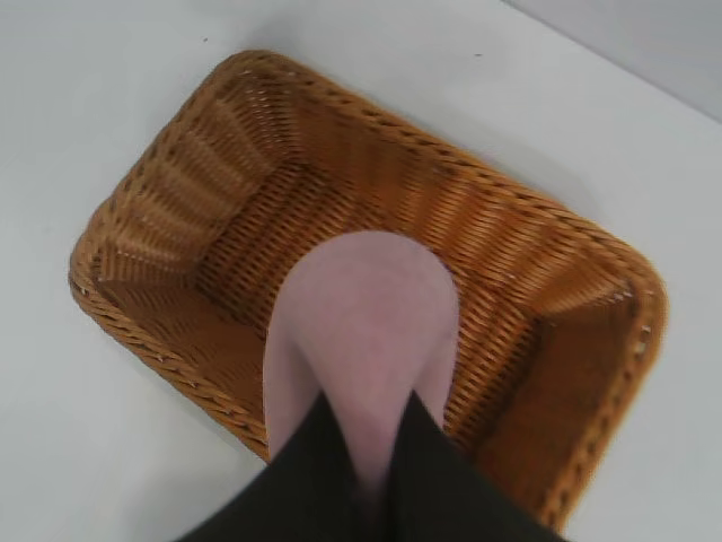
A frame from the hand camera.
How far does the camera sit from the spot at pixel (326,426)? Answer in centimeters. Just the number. 9.2
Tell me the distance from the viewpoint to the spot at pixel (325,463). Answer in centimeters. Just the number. 8.2
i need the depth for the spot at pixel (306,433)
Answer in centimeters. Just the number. 9.0
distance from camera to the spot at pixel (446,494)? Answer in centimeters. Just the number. 7.5
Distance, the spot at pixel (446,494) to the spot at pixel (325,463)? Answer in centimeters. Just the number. 1.7
